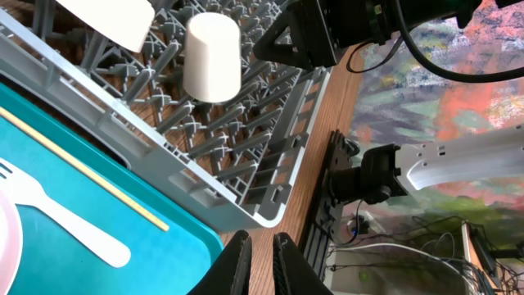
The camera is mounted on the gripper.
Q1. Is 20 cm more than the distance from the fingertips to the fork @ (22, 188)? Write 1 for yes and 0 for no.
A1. 0

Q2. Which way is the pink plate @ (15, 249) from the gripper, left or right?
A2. left

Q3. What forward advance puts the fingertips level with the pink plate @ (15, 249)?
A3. 90 mm

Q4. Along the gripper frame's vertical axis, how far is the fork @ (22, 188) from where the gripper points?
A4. 67 mm down

